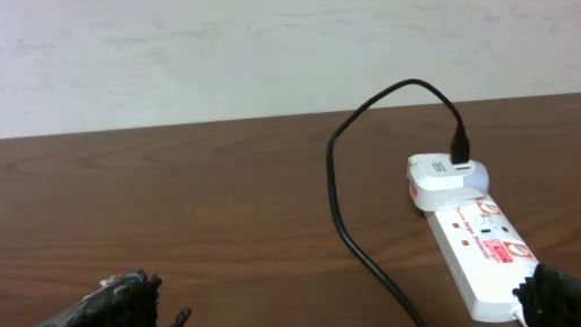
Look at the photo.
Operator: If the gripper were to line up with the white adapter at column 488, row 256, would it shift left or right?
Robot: right
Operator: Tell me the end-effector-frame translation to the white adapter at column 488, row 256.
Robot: right 12.4 cm, down 11.4 cm and forward 16.9 cm
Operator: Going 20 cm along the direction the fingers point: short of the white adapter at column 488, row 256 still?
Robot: no
